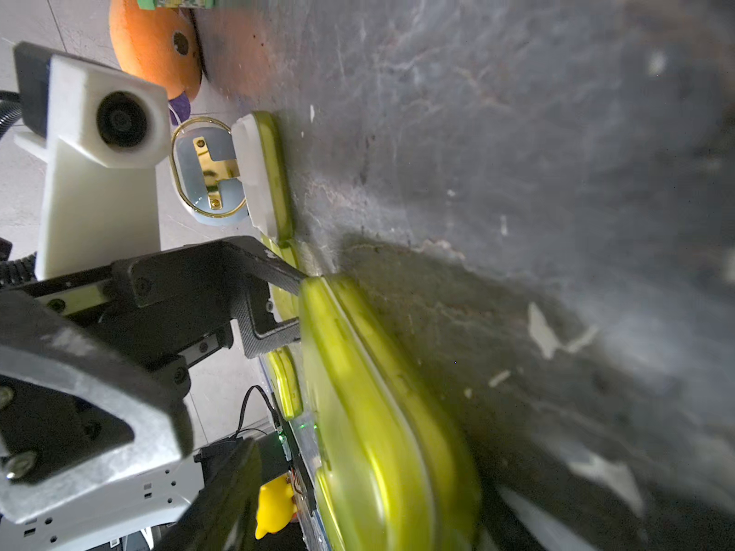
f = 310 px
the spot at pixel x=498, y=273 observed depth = 6.7cm.
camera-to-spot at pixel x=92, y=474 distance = 9.2cm.
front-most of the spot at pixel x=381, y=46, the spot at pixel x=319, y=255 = The spot at pixel x=381, y=46.
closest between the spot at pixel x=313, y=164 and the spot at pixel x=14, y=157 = The spot at pixel x=313, y=164.
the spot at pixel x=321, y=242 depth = 15.6cm.
